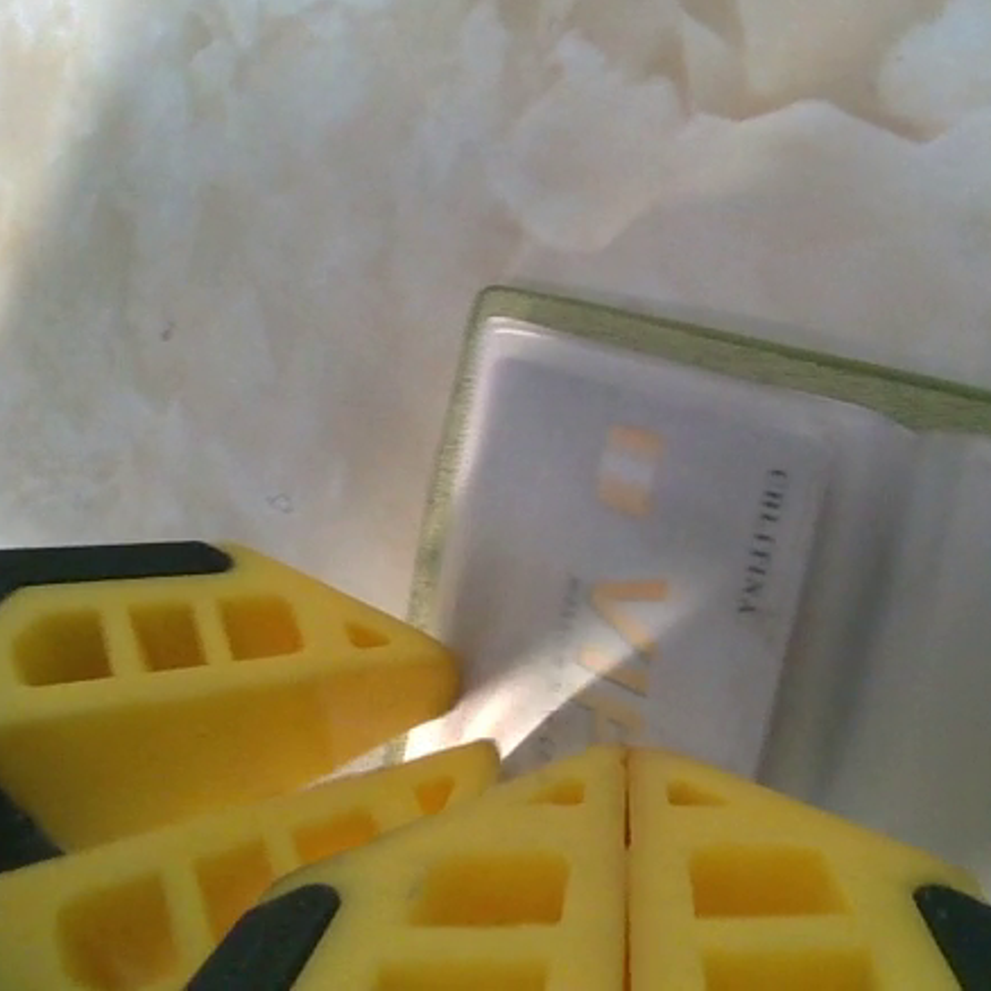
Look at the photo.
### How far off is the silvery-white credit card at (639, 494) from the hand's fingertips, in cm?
3.9 centimetres

